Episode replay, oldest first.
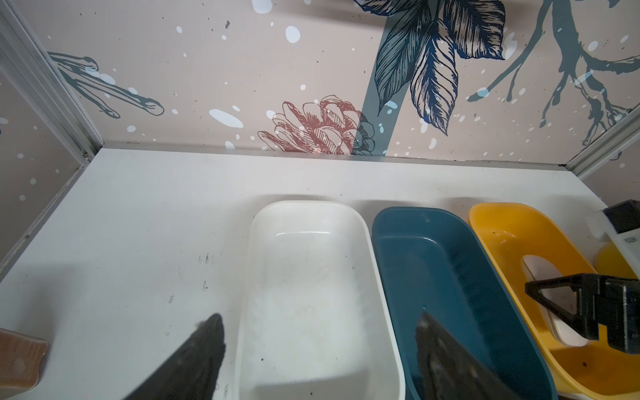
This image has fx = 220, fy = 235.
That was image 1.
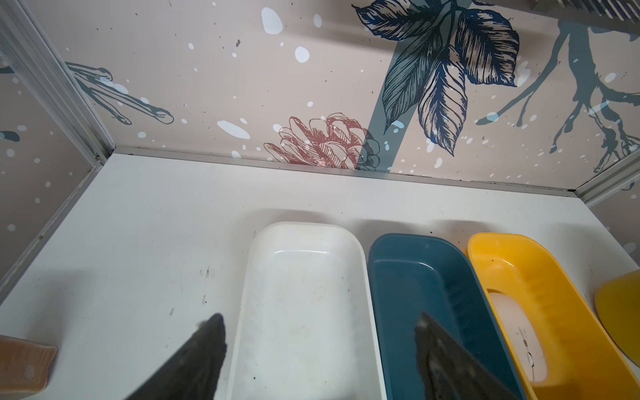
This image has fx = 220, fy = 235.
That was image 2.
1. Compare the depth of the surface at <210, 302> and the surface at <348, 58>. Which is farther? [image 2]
the surface at <348, 58>
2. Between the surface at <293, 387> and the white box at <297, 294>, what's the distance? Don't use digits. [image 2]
ten centimetres
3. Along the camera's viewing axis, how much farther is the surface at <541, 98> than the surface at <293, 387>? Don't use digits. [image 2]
seventeen centimetres
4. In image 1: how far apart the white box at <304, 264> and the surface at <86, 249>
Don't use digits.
thirty-one centimetres
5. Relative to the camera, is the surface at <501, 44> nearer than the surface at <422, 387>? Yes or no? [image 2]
no
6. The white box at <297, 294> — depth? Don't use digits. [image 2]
thirty-four centimetres
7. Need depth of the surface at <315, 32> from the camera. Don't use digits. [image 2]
thirty-five centimetres
